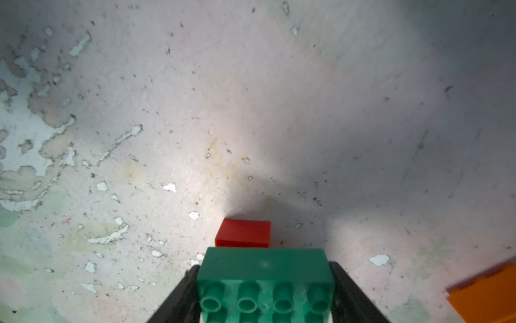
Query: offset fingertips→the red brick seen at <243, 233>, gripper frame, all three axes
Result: left: 1.1 cm / up: 0.5 cm / forward: 1.9 cm
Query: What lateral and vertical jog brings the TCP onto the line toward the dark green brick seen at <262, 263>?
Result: right: 0.0 cm / up: 1.3 cm
